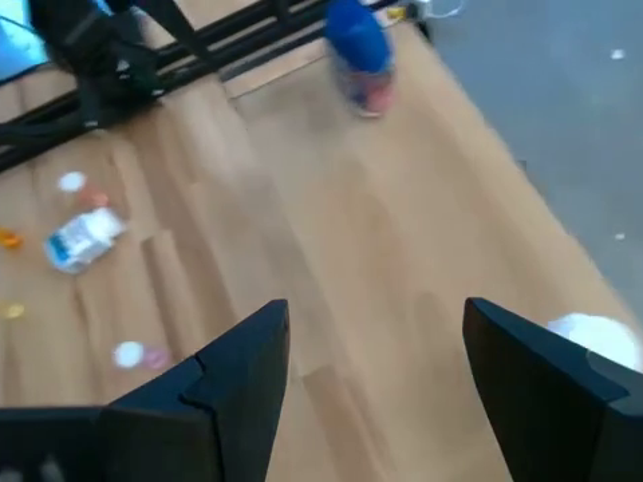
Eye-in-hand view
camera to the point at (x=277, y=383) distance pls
Estimated at 9.2 centimetres.

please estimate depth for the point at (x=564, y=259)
It's about 32.5 centimetres away.

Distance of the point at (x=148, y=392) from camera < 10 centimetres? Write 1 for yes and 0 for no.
1

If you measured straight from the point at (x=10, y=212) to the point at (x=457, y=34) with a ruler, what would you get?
I get 161.6 centimetres.

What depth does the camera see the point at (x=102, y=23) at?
Around 56.4 centimetres.

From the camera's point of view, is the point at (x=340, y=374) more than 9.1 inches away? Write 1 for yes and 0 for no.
1

